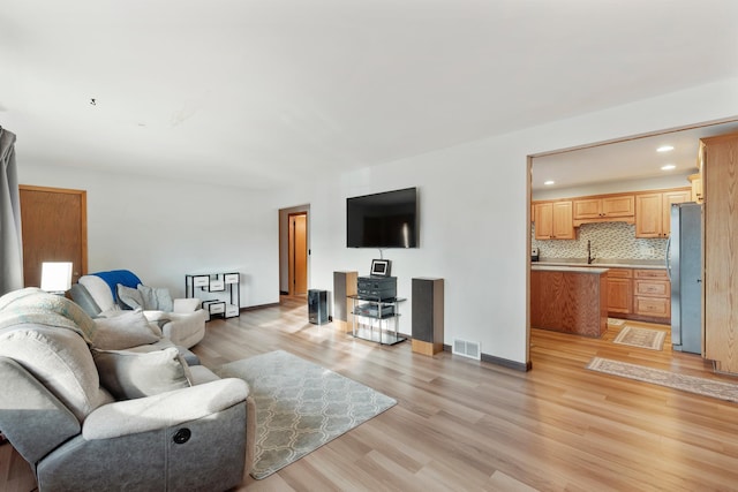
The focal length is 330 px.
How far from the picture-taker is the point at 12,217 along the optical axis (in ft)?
7.94

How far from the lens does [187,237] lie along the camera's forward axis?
563cm

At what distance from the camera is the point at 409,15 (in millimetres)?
1637

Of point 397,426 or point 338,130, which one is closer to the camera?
point 397,426

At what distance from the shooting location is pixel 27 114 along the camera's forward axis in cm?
279

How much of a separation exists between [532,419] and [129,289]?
4.65 metres

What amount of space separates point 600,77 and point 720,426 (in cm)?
255

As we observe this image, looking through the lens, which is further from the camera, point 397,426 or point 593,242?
point 593,242

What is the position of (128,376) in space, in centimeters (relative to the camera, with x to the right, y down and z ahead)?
(-119, 64, 163)

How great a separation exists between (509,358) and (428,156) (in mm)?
2512

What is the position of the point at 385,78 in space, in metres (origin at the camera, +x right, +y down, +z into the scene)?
(0.11, -1.15, 2.26)

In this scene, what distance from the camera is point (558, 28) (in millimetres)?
1742

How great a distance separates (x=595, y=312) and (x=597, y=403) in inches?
88.1

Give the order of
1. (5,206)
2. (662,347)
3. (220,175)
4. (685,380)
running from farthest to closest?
(220,175)
(662,347)
(685,380)
(5,206)

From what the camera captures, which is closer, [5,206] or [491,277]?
[5,206]

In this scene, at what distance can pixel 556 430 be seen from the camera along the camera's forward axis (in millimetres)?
2248

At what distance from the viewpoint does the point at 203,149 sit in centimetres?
382

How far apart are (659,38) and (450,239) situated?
2.44m

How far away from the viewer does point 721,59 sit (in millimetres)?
2043

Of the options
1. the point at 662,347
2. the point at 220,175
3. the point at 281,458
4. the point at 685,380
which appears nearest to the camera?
the point at 281,458

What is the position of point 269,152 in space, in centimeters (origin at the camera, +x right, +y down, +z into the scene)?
(-121, -113, 399)

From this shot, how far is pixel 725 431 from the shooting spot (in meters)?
2.22

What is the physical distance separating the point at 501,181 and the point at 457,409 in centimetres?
227
